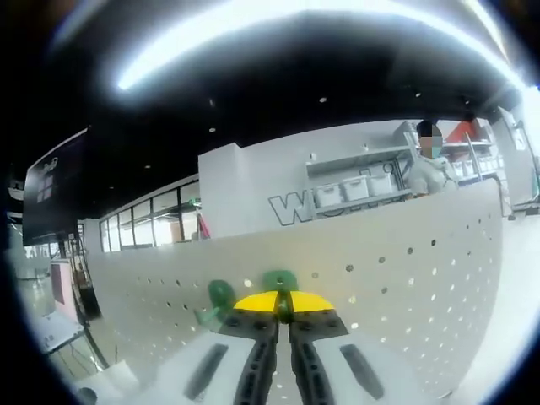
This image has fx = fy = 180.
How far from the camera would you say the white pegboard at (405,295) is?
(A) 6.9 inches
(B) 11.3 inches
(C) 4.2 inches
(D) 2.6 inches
(C) 4.2 inches
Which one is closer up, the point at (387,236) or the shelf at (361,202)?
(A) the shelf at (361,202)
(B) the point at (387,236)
(B) the point at (387,236)
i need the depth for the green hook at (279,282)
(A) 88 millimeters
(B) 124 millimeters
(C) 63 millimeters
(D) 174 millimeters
(B) 124 millimeters
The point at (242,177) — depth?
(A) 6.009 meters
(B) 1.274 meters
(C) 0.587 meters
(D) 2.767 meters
(D) 2.767 meters
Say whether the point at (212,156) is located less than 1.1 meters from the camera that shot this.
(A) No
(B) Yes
(A) No
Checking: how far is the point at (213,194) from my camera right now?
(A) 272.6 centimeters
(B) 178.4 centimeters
(A) 272.6 centimeters
